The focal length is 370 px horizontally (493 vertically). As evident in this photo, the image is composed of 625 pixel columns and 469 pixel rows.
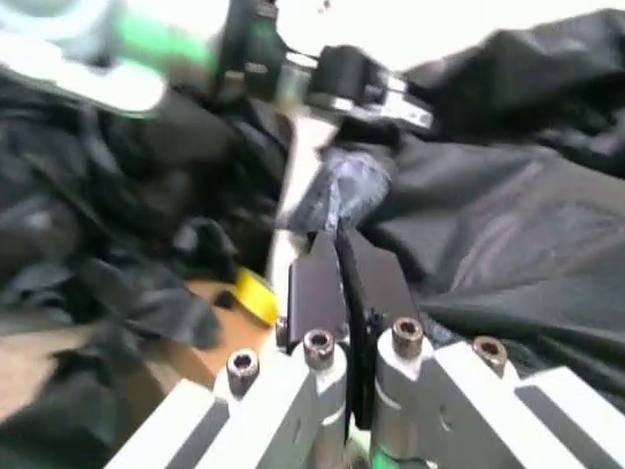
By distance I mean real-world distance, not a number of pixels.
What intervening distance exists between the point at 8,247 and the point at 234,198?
1.282ft

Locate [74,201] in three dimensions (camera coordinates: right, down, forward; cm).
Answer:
(-39.7, -4.1, 60.0)

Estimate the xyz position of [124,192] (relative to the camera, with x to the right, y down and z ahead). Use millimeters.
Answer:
(-333, -56, 645)

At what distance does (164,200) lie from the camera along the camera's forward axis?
0.685m

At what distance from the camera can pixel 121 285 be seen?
2.071ft

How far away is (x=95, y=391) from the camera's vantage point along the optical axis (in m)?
0.363

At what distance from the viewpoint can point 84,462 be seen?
0.356 metres

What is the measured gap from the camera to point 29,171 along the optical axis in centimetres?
57.6

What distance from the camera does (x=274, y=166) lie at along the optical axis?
32.15 inches

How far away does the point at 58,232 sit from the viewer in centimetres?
58.7

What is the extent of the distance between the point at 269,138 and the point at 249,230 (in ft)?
0.509

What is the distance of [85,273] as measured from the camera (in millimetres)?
614

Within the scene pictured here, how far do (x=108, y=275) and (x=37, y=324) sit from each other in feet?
0.417

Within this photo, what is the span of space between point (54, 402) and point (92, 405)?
3.8cm

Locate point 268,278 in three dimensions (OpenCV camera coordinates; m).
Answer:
(-0.102, 0.076, 0.847)

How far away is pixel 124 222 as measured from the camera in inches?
25.72
